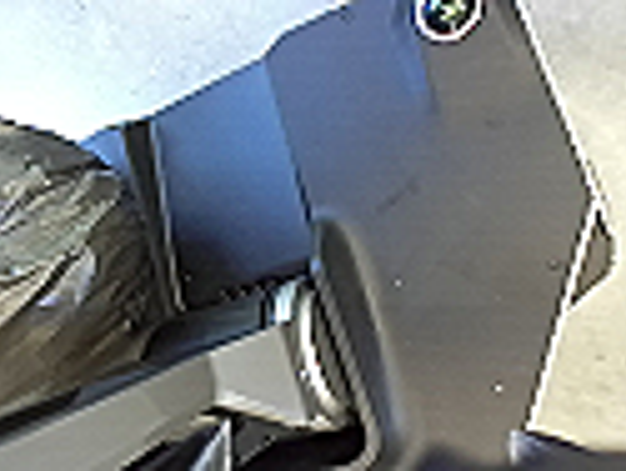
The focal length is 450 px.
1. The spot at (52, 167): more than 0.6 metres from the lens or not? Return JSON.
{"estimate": false}
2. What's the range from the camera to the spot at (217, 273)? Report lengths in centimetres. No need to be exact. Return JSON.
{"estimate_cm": 51}
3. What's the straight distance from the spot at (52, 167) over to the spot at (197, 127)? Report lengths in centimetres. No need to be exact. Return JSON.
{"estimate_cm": 20}
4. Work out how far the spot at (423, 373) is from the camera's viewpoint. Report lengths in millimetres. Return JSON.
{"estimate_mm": 383}
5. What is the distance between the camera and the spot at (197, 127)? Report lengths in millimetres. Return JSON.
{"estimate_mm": 541}
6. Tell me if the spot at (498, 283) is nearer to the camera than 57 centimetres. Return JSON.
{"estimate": true}
